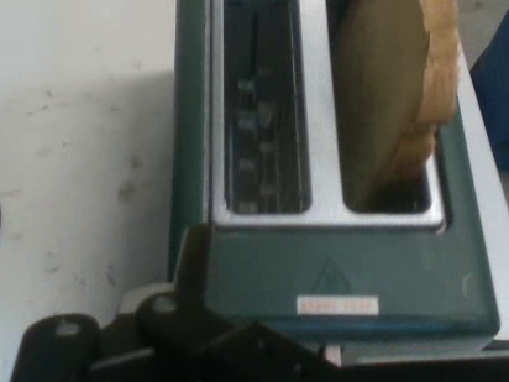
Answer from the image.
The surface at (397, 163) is 16.6cm above the table.
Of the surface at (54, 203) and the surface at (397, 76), the surface at (397, 76) is higher.
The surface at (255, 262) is 16.0cm above the table.
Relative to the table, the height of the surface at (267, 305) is 15.9cm.
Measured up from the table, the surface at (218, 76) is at 16.2cm.
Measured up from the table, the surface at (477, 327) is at 15.6cm.
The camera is 43.9cm above the table.
